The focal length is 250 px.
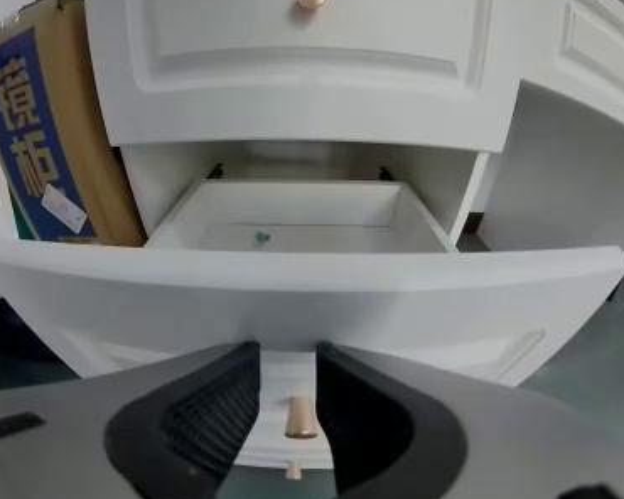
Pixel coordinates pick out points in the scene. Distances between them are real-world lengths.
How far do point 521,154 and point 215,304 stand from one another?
3.648 feet

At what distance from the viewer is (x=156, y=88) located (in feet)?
0.531

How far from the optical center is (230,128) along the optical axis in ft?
0.618

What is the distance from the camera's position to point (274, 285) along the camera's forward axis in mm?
97

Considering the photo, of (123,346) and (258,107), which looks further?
(258,107)

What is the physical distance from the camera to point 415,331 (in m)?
0.110

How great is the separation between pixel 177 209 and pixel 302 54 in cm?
24.3

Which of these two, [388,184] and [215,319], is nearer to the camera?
[215,319]

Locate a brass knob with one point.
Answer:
(297, 418)

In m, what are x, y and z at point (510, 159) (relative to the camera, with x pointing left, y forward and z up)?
(-0.770, 0.824, 0.327)

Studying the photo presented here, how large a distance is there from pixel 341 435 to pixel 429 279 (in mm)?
71

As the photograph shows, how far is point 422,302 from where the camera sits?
0.102 meters

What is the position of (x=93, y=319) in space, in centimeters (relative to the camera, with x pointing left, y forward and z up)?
(11.6, 10.9, -4.1)

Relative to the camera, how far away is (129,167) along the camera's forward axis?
8.52 inches

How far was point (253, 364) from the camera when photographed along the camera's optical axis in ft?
0.331

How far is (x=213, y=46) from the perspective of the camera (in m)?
0.147

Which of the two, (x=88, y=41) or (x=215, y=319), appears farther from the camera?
(x=88, y=41)

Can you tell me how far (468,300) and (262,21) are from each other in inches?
8.46

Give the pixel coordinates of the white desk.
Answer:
(587, 46)
